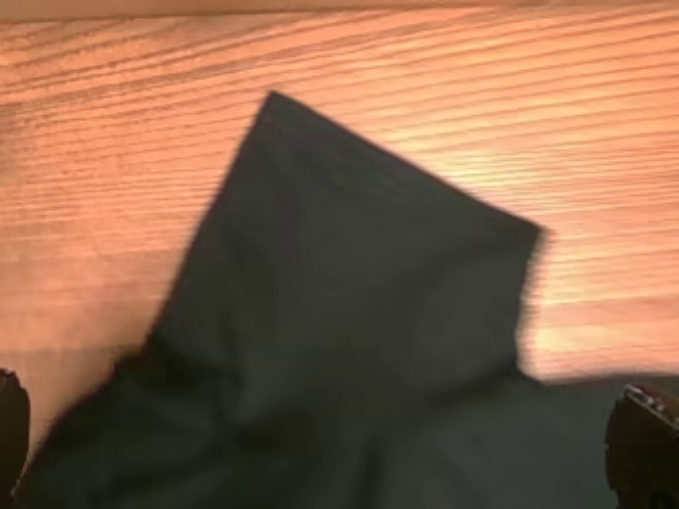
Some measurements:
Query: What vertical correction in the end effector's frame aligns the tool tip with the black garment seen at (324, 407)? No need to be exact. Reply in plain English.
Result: Go 16cm down.
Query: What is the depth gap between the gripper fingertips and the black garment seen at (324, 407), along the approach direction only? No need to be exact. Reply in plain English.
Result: 15cm more.
